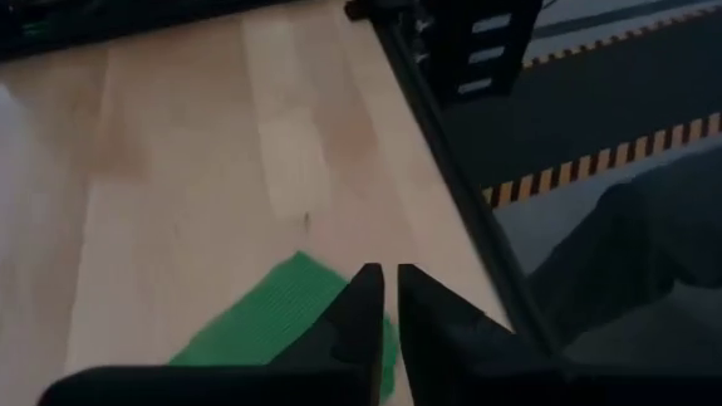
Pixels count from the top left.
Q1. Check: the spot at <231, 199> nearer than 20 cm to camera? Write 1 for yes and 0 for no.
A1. 0

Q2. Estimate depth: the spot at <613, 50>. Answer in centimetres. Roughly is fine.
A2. 151 cm or so.

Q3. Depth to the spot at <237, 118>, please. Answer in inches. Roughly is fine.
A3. Its depth is about 13 in.

